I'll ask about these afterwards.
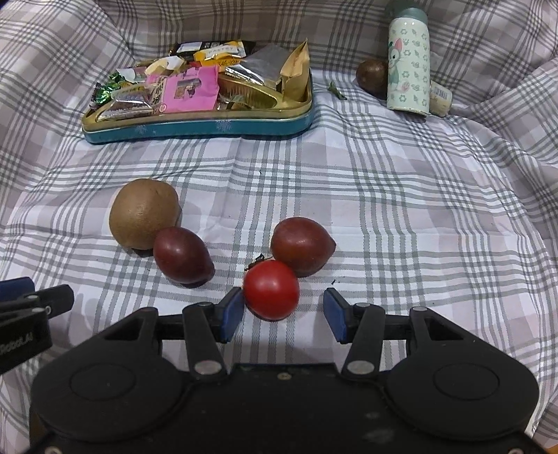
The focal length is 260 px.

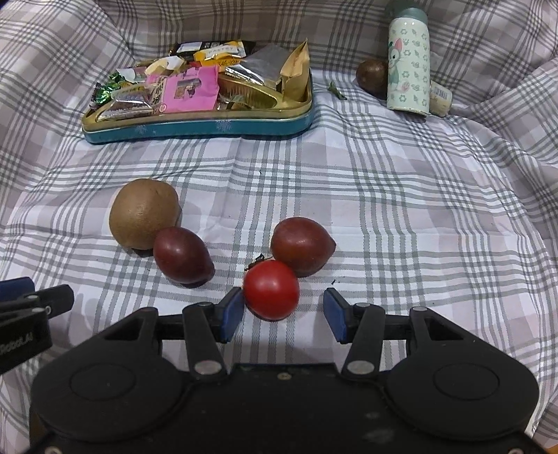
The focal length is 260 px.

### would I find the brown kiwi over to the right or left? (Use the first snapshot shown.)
left

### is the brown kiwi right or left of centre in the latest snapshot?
left

